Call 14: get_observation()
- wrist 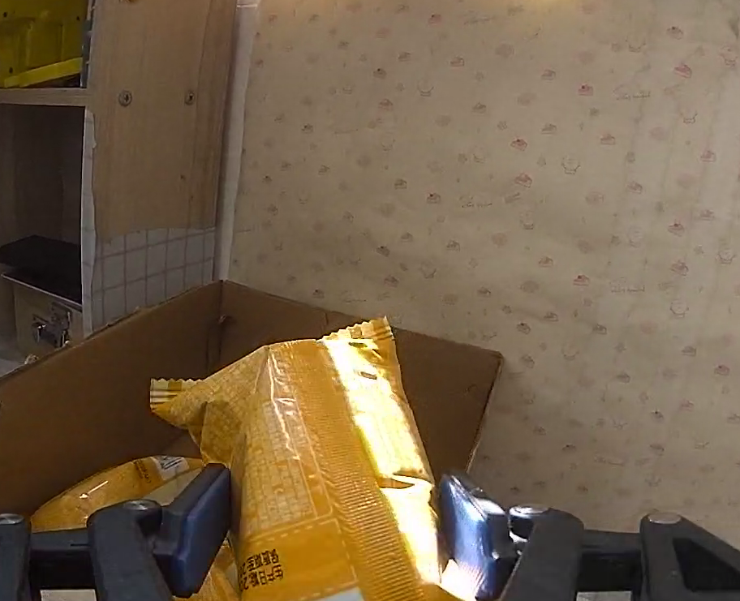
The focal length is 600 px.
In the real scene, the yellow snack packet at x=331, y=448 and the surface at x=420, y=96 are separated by 32.0 cm, point to point.
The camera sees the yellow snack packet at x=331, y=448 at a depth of 12.3 cm.
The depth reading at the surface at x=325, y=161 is 43.4 cm.
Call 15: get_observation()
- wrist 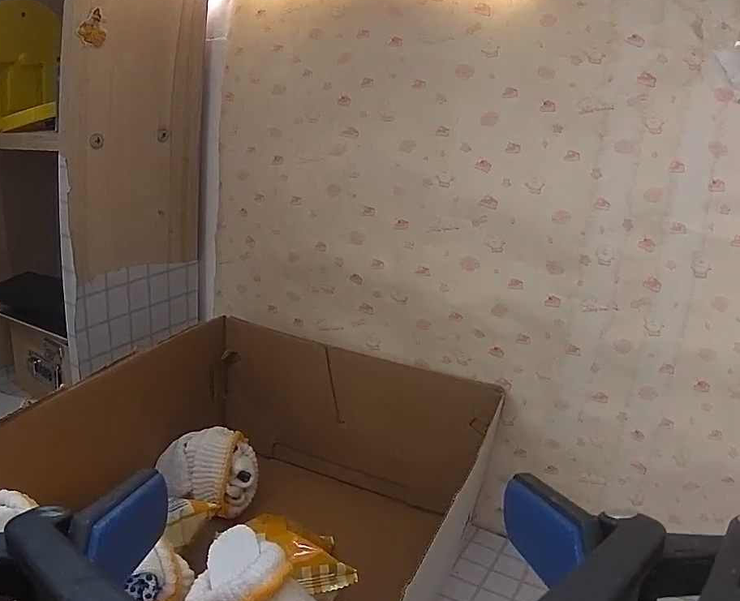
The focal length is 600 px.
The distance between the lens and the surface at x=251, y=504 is 43.2 cm.
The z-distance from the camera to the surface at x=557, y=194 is 34.7 cm.
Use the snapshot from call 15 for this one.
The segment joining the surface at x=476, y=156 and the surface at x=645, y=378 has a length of 17.3 cm.
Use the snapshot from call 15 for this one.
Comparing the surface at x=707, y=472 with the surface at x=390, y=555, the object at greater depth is the surface at x=390, y=555.
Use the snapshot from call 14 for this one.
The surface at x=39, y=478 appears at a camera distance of 29.9 cm.
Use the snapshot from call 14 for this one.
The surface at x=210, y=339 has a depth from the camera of 46.4 cm.
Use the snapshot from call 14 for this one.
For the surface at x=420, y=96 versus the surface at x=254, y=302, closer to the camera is the surface at x=420, y=96.
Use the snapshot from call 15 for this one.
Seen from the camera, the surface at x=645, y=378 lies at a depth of 34.7 cm.
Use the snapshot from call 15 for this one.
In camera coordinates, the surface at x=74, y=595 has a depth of 6.2 cm.
